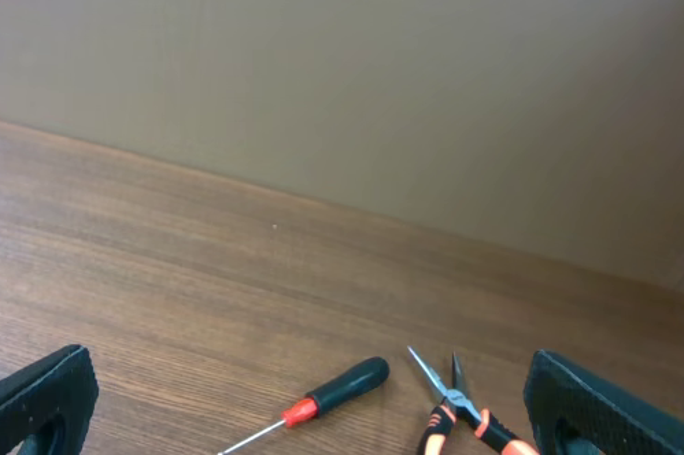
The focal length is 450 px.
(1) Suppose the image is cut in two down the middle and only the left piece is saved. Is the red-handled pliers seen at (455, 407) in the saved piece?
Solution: no
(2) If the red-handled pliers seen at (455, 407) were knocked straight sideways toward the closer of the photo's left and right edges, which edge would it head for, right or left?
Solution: right
